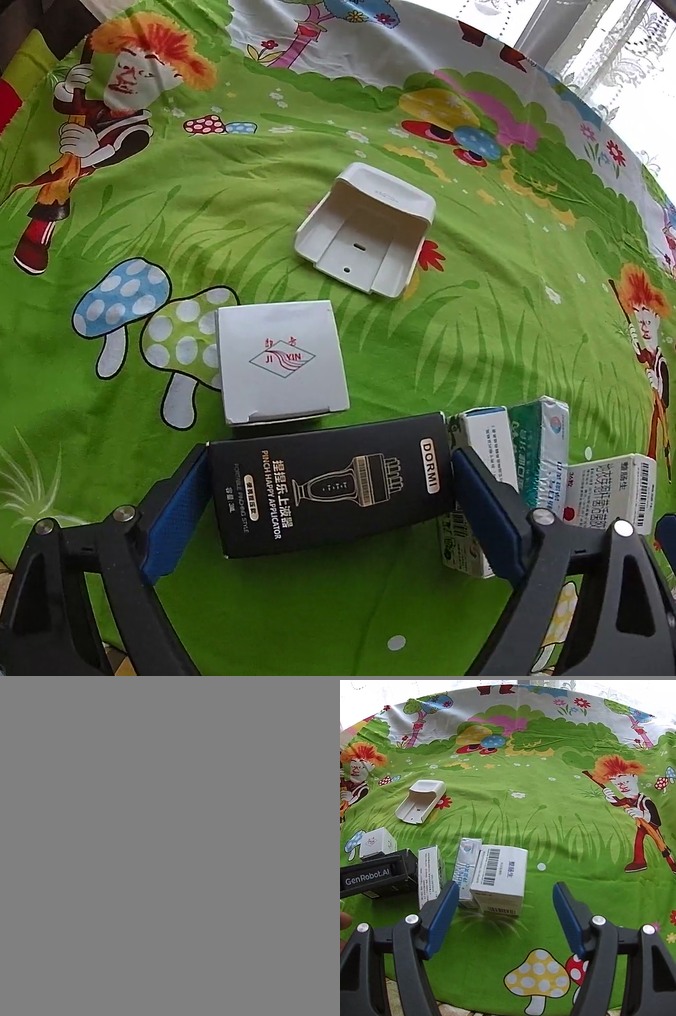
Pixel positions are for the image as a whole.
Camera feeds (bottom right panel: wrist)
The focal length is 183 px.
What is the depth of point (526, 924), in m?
0.171
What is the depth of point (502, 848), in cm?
14.3
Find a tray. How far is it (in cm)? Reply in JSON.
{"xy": [421, 801], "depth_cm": 27.6}
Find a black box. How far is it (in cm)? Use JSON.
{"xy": [411, 861], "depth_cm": 18.3}
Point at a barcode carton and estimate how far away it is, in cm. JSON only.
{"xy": [500, 877], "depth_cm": 12.9}
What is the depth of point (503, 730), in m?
0.384
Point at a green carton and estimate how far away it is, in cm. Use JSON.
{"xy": [466, 868], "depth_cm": 17.6}
